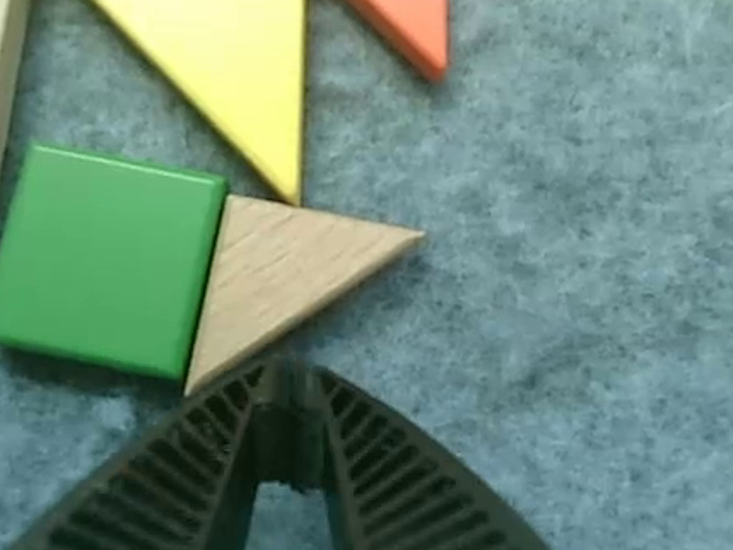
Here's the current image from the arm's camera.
The surface at 361,366 to the surface at 265,503, how far? -> 1.1 inches
How far does the camera sit from the surface at 627,286? -> 5.6 inches
What is the distance between the camera and the surface at 265,503? -> 5.2 inches
depth from camera for the surface at 40,419 -> 5.2 inches
Tell me the distance from the viewpoint to the surface at 361,366. -> 5.4 inches
How much distance separates the camera from the surface at 708,400? -> 5.5 inches
the depth at the surface at 77,400? -> 5.2 inches
